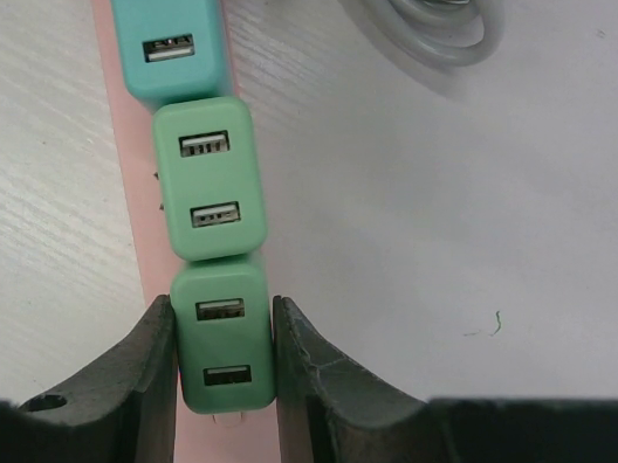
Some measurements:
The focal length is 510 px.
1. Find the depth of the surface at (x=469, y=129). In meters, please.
About 0.218m from the camera.
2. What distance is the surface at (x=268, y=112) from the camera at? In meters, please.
Looks like 0.201m.
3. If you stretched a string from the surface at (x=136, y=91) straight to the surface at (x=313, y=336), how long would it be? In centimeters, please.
I get 7.3cm.
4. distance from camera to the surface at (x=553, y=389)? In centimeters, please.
The camera is 23.6cm from the surface at (x=553, y=389).
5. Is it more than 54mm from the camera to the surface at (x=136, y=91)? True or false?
true
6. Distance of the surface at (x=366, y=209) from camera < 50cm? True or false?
true
